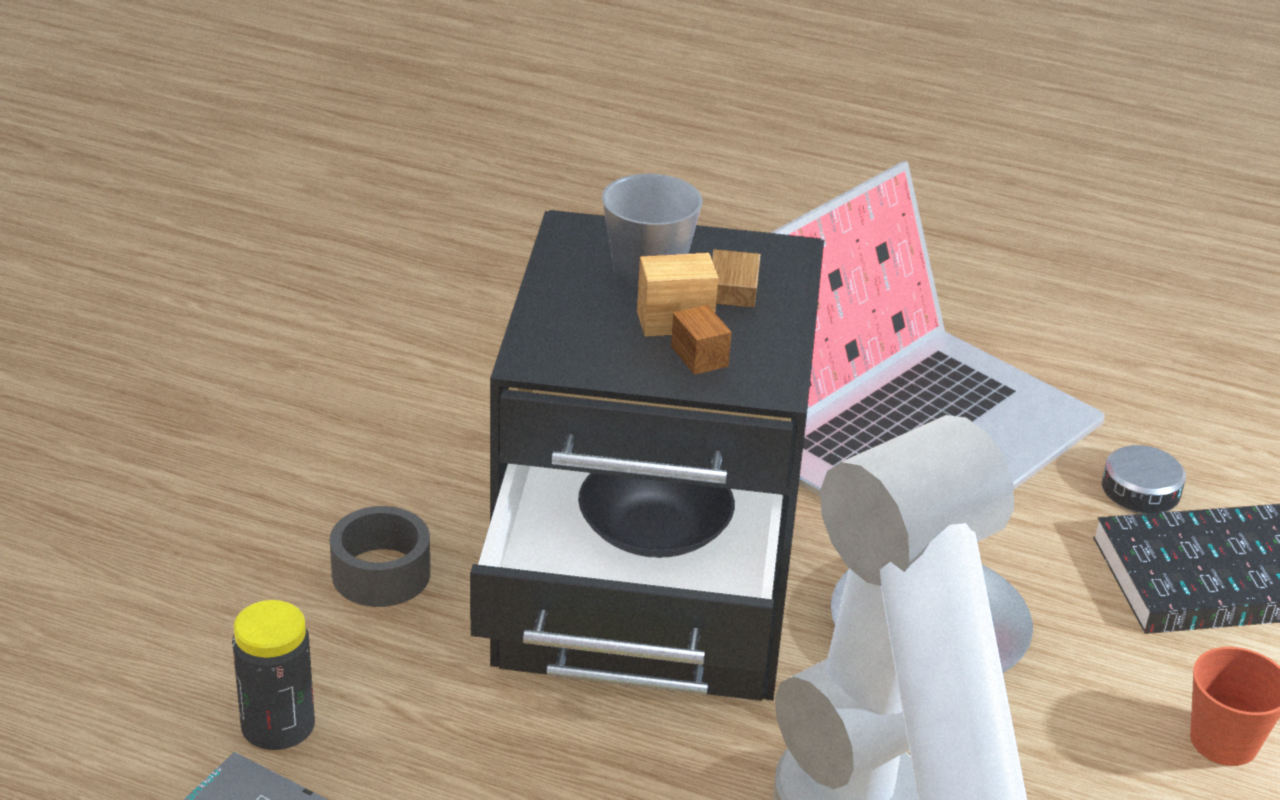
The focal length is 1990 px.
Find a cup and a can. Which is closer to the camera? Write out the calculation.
Cup: at (648, 207), depth: about 184.9 cm
Can: at (1143, 479), depth: about 211.7 cm
Compare the depths: 184.9 < 211.7
Closer to the camera: cup
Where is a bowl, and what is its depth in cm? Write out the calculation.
Position in the image: (654, 514)
Opposite edges: (580, 510), (725, 527)
Size in the image = sqrt((725 - 580)^2 + (527 - 510)^2) = 146 px
True size: about 13.0 cm
Depth = focal length * true size / size in the image = 1990 * 13.0 / 146 = 177.2 cm
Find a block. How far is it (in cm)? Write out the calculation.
Position in the image: (673, 289)
Opposite edges: (638, 296), (716, 292)
Size in the image = sqrt((716 - 638)^2 + (296 - 292)^2) = 78 px
True size: about 6.9 cm
Depth = focal length * true size / size in the image = 1990 * 6.9 / 78 = 176.0 cm
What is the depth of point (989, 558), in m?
2.055
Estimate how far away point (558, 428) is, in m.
1.702
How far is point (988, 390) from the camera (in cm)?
227.6
